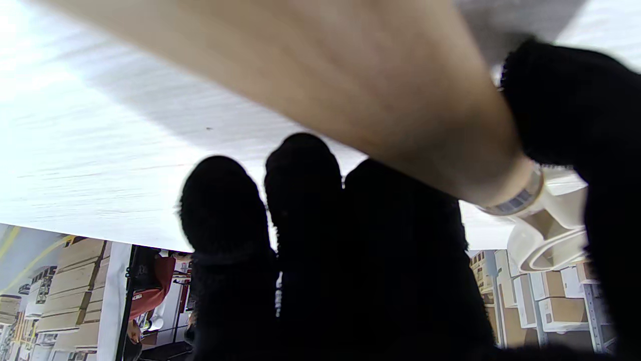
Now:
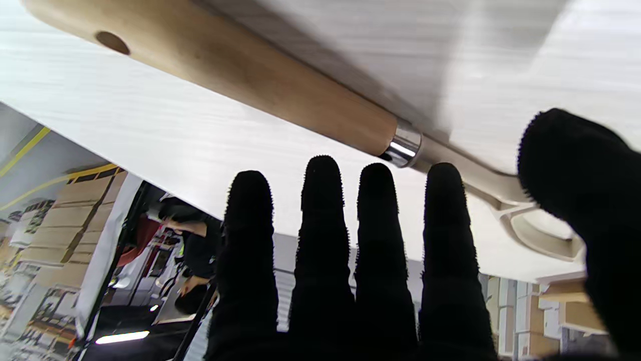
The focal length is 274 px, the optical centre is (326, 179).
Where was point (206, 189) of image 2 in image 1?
[148, 238]
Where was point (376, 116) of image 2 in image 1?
moved
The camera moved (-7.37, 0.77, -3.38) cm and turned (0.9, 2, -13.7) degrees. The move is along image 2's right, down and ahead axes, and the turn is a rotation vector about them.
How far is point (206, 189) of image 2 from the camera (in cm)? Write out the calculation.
Match in image 1: (148, 238)
Lens distortion: small
With the camera's turn undone = (148, 238) rotated by (-0.9, -2, 13.7) degrees = (124, 198)
Shift in x = 124 - 206 = -82 px
Pixels from centre = 124 - 326 = -202 px
Depth = (focal length × move right - pixels from centre × move ahead) / shift = (274 × (-7.37) - (-202) × (-3.38)) / (-82) = (-2019.38 - 682.76) / (-82) = -2702.14 / (-82) = 33.0 cm
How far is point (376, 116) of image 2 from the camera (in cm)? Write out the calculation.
Match in image 1: it moved, so can't triangulate
Estimated depth ≈ 13.1 cm
